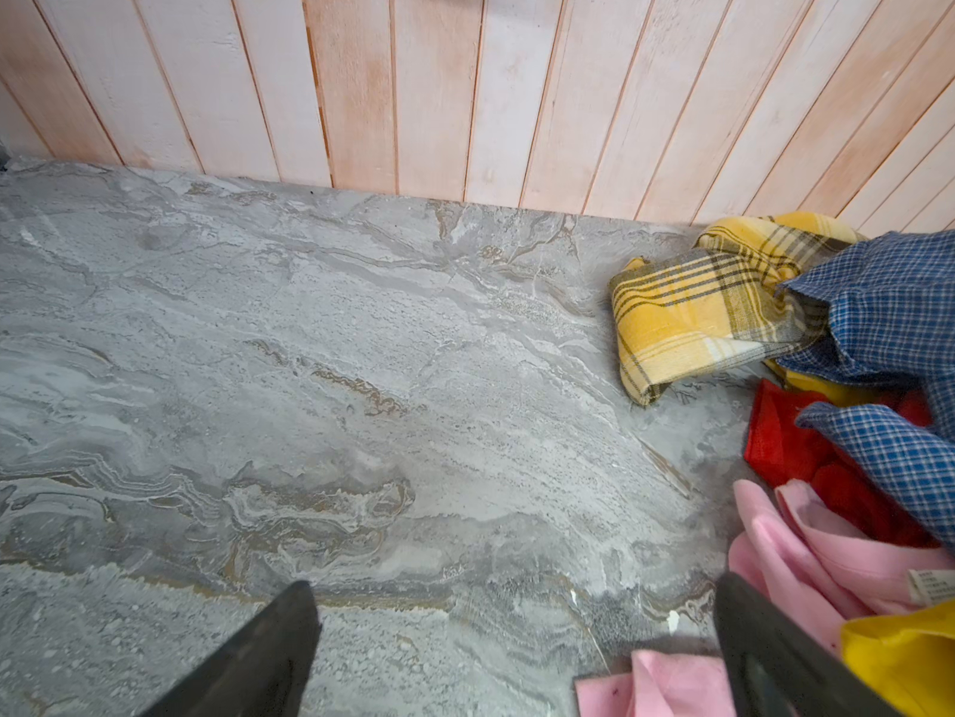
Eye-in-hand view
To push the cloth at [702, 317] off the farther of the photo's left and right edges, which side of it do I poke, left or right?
right
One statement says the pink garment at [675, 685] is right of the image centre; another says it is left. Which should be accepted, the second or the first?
the first
